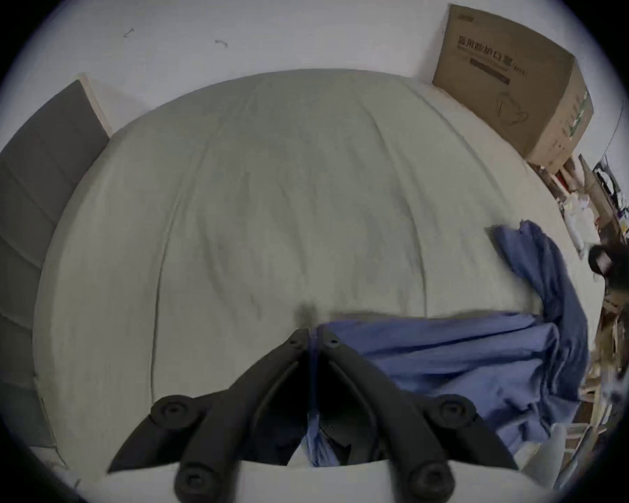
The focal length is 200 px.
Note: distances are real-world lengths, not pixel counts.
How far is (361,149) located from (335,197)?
0.346 ft

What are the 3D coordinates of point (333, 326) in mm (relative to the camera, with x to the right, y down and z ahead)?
(15, 58, 145)

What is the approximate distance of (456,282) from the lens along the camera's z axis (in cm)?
16.3

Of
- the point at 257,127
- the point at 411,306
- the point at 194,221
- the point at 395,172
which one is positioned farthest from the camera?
the point at 257,127

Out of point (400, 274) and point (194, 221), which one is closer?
point (400, 274)

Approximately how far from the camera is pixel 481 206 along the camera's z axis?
0.695 ft

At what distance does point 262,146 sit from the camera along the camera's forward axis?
0.252m

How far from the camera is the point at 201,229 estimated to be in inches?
7.36

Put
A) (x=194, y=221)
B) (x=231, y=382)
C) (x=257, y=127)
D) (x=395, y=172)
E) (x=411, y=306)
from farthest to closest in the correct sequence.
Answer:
(x=257, y=127), (x=395, y=172), (x=194, y=221), (x=411, y=306), (x=231, y=382)

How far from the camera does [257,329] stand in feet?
0.475

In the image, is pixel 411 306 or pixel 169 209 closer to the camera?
pixel 411 306

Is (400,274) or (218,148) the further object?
(218,148)

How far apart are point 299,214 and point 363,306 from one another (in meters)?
0.106

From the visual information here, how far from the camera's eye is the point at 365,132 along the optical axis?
274mm

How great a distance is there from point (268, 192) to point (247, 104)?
0.303 meters

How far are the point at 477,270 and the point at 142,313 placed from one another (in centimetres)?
35.6

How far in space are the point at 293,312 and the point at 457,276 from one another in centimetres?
16.4

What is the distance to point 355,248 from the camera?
17.8cm

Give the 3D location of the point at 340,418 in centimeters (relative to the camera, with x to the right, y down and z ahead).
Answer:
(1.2, 7.8, 7.0)

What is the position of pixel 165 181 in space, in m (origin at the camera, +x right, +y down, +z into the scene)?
(-0.221, -0.103, 0.226)

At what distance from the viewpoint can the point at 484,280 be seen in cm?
16.3

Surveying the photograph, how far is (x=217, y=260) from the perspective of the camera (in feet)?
0.560

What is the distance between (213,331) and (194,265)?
67 mm
